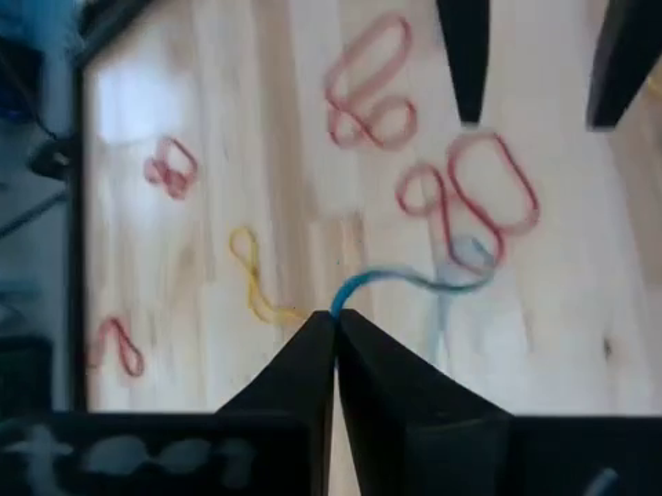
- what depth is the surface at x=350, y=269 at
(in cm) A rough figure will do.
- The surface at x=350, y=269 sits about 30 cm away.
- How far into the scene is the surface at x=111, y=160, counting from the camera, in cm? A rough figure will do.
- The depth is 52 cm.
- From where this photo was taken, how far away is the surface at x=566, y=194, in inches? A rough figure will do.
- Roughly 9 in.
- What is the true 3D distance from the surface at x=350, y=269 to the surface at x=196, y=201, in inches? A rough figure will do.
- 7 in or so.
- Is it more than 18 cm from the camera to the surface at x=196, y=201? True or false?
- True
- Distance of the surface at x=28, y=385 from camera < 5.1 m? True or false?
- True
